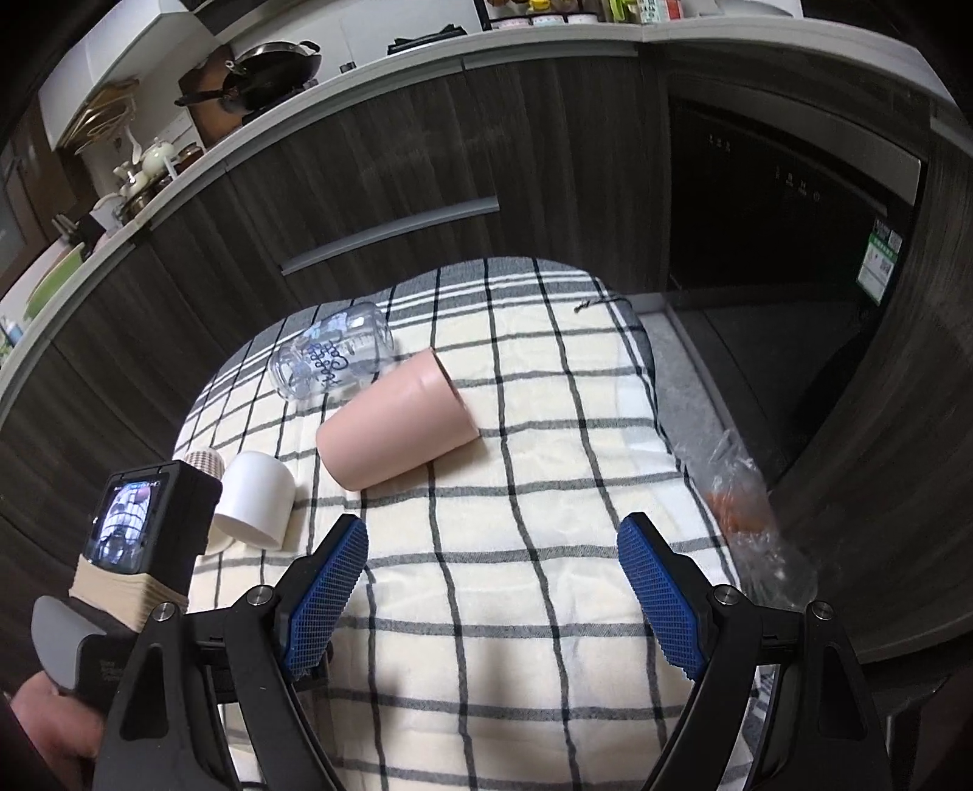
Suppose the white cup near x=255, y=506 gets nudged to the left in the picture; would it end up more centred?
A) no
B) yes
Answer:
A
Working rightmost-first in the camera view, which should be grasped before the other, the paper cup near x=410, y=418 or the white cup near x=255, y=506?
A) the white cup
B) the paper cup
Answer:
B
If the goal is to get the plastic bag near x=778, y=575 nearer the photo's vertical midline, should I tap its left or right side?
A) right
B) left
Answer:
A
